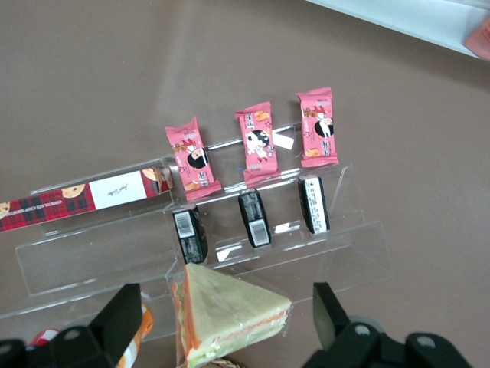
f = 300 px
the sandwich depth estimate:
12 inches
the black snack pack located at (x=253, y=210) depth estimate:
15 inches
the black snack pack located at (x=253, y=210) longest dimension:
3 inches
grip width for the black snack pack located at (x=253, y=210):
1 inch
